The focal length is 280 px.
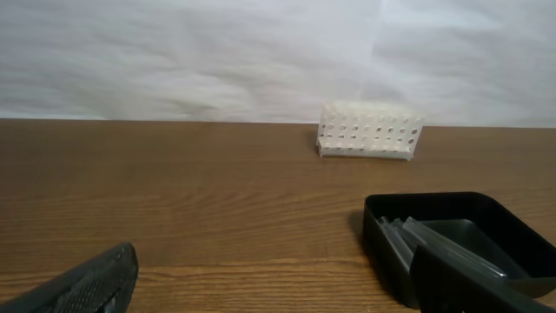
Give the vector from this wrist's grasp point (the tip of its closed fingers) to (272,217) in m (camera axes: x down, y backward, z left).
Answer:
(0.045, -0.280, 0.001)

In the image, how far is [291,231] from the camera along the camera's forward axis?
0.357 metres

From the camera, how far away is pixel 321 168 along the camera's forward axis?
0.495 meters

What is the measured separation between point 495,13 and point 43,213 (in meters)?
0.868

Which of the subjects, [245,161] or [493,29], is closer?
[245,161]

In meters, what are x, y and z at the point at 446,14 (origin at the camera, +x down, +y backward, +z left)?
(-0.291, -0.567, -0.352)

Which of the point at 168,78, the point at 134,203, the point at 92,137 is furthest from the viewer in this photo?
the point at 168,78

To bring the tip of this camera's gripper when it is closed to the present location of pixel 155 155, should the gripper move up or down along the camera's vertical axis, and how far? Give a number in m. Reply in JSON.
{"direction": "up", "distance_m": 0.040}

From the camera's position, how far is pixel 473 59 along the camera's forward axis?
24.47 inches

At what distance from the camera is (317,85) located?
24.16 inches

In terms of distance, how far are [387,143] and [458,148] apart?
213 mm

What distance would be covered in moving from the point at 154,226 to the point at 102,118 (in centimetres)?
37.8

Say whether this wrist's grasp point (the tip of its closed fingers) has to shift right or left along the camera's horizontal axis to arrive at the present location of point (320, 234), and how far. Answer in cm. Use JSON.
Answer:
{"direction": "right", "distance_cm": 6.0}

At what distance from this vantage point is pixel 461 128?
27.60 inches

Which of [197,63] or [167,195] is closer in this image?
[167,195]

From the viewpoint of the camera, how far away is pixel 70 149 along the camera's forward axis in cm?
49.3

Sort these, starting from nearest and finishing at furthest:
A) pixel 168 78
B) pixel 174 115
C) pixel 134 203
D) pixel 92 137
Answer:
pixel 134 203 → pixel 92 137 → pixel 168 78 → pixel 174 115

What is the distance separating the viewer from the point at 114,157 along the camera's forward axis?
0.477 metres

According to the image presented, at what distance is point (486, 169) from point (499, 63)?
283mm

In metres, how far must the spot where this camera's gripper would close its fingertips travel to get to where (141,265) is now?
0.259

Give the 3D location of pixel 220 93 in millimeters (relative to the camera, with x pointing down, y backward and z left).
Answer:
(-137, -604, 113)

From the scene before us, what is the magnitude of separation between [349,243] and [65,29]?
612mm

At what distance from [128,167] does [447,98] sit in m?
0.703

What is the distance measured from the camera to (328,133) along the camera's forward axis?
1.656 ft

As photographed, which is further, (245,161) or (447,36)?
(447,36)

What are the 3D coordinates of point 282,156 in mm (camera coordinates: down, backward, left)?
(-3, -522, -18)

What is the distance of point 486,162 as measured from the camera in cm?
55.7
